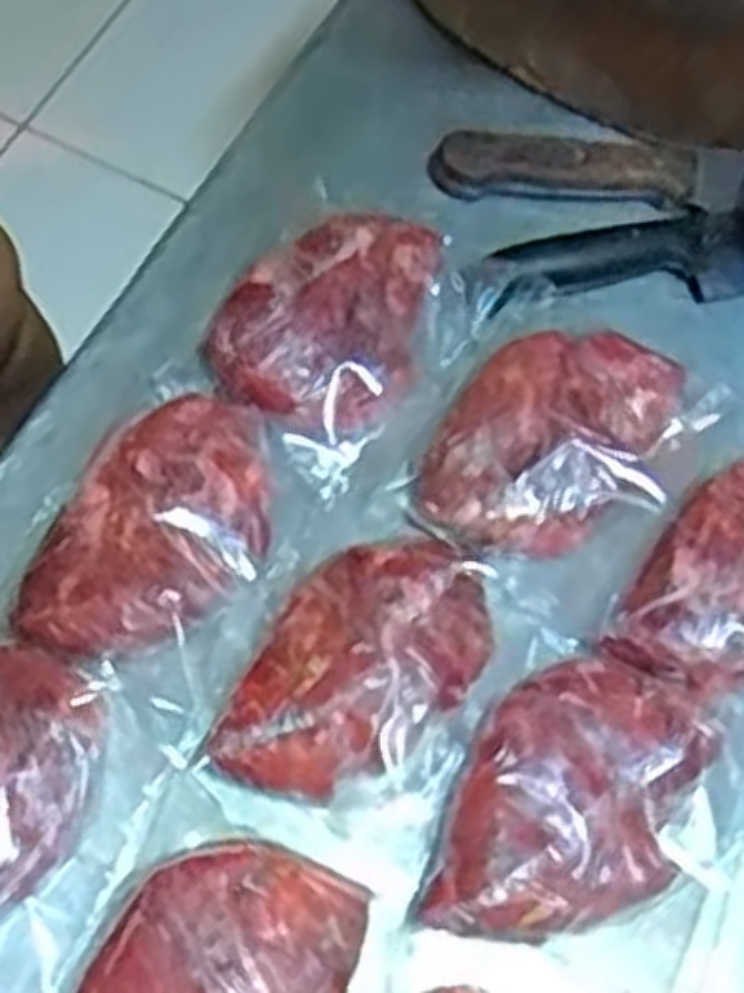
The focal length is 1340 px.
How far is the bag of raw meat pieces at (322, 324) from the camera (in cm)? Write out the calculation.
Endpoints: (371, 212), (298, 430)
Actual size ≈ 11.0 cm
Apparent size = √((371 - 298)² + (430 - 212)²) = 230 px
Distance = focal length · actual size / apparent size = 1340 · 11.0 / 230 = 64.1 cm
